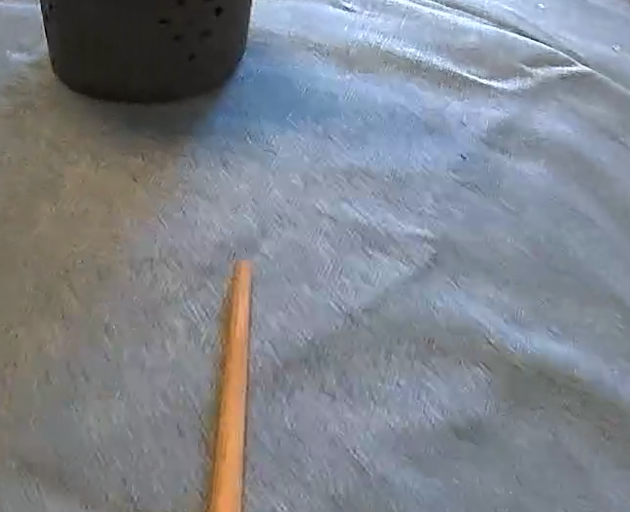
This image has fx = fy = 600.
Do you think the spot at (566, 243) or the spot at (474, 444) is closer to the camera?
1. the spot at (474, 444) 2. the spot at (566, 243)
1
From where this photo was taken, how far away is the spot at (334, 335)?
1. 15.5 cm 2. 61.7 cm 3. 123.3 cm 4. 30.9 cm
1
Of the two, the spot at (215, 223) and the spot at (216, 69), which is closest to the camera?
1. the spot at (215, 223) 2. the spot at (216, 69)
1
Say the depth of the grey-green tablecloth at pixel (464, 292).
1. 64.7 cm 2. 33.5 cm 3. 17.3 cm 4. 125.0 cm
3
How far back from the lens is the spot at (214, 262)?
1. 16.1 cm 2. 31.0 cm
1
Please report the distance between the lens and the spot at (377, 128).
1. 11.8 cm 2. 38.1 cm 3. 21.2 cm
3
